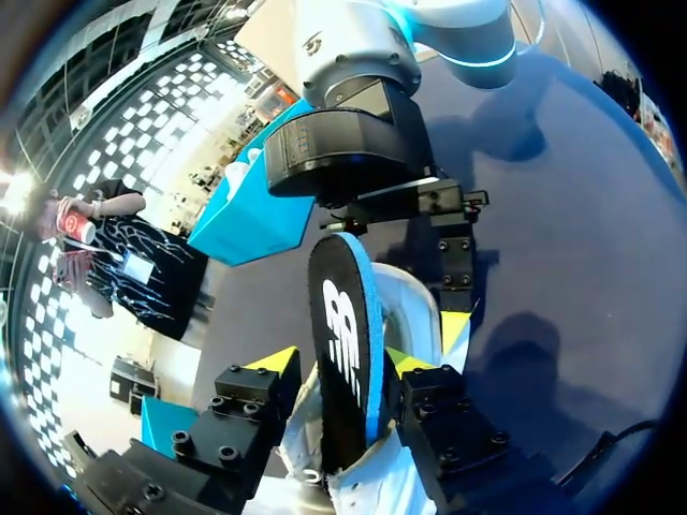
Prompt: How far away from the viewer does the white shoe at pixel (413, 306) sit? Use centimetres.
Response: 12.8 cm.

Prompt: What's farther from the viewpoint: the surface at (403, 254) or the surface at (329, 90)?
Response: The surface at (403, 254).

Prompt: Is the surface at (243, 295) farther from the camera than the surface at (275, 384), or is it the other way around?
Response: The surface at (243, 295).

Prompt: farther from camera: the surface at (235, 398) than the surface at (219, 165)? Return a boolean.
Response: False

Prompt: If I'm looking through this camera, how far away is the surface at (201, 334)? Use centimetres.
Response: 67.3 cm.

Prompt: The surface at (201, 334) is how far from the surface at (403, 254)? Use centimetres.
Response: 76.1 cm.

